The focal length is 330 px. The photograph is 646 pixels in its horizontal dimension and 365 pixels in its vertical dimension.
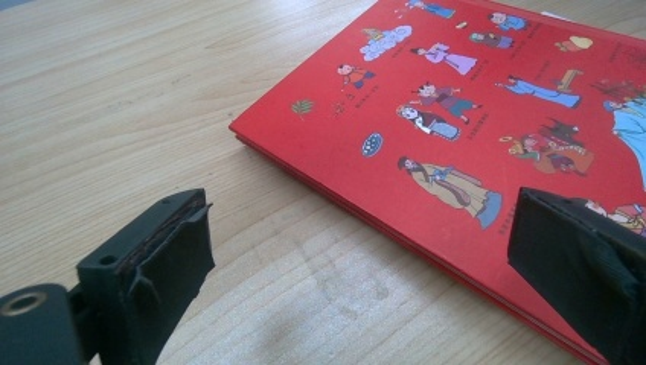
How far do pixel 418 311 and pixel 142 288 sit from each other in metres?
0.11

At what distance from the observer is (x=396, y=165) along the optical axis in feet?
0.50

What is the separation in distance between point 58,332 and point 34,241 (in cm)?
16.0

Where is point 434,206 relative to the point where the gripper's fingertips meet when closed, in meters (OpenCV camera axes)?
(0.037, 0.002, 0.026)

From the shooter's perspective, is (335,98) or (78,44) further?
(78,44)

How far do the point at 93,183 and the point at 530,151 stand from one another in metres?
0.23

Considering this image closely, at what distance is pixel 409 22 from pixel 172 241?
0.20 m

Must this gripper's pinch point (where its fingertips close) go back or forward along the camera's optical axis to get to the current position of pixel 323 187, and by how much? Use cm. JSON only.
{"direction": "forward", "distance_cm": 4.0}

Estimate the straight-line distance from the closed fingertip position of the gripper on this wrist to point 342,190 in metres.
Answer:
0.04

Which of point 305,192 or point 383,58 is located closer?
point 305,192

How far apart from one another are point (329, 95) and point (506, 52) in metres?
0.10

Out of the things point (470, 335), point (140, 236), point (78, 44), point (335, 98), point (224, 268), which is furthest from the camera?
point (78, 44)

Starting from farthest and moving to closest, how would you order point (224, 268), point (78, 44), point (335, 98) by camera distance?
point (78, 44), point (335, 98), point (224, 268)

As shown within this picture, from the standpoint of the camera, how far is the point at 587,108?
0.16 meters

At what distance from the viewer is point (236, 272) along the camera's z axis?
150mm

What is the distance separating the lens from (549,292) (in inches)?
3.10

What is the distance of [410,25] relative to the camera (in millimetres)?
209

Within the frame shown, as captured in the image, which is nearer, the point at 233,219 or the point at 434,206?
the point at 434,206

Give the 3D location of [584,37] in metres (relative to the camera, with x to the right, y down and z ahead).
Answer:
(0.148, -0.083, 0.186)

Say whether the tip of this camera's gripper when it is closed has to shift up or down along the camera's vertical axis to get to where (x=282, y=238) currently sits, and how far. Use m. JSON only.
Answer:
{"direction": "down", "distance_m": 0.019}

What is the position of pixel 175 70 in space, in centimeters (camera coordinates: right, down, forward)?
(-10.7, -8.2, 23.9)

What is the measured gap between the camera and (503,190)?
0.13 meters

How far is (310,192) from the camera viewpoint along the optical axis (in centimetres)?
17.2

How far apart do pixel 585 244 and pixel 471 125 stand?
0.10 m

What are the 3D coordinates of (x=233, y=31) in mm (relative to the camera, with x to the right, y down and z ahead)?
(-72, -122, 264)

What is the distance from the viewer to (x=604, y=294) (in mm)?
64

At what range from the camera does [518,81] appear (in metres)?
0.17
